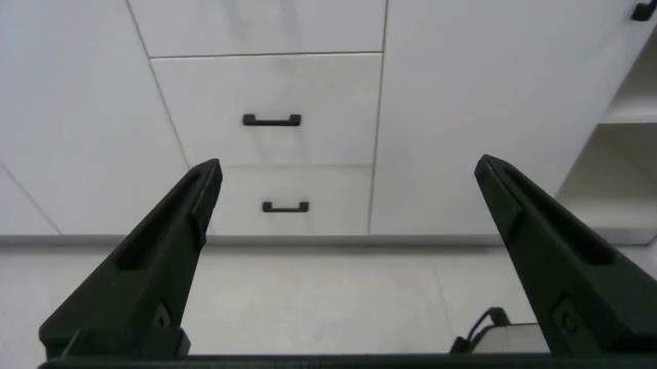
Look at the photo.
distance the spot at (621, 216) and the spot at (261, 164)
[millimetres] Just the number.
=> 854
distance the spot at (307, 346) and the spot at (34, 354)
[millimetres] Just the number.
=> 574
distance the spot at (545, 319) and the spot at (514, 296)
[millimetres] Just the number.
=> 820
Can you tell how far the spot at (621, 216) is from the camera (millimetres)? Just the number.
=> 800
